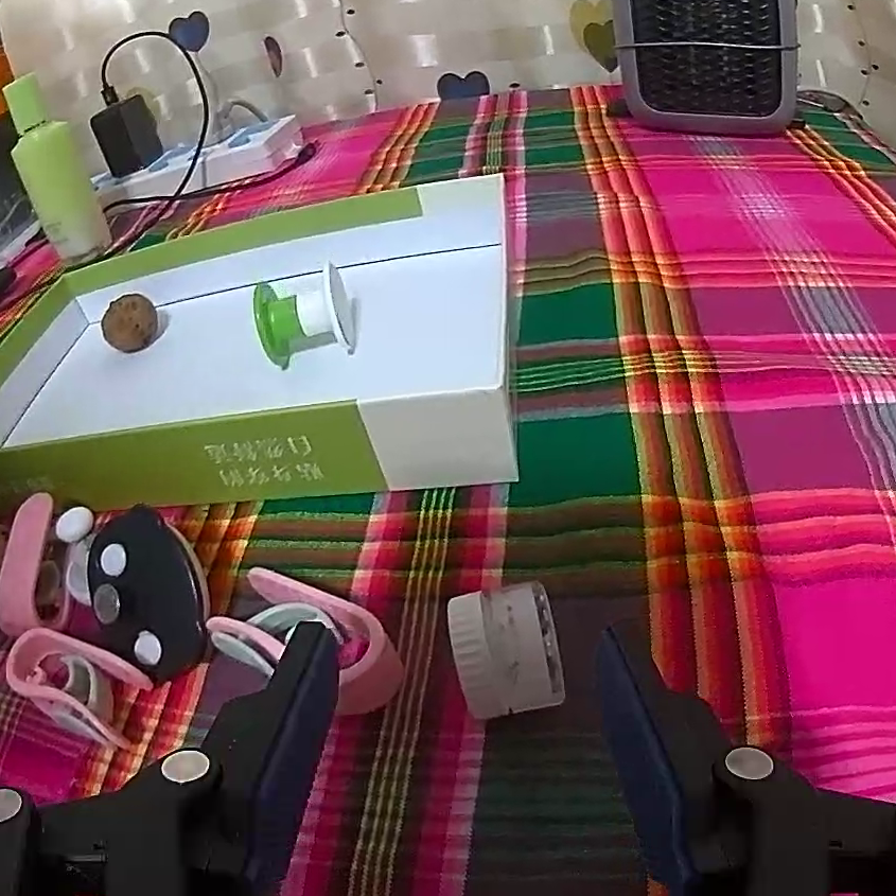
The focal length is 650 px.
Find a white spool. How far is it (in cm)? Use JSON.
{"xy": [508, 650], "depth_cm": 12.4}
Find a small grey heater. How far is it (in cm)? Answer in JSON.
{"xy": [704, 35], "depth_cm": 30.6}
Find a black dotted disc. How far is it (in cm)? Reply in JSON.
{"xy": [142, 592], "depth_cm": 15.2}
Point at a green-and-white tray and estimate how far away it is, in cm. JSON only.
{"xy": [211, 464], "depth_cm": 18.2}
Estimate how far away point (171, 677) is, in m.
0.152
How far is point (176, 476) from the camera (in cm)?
18.7
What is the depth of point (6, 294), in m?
0.410
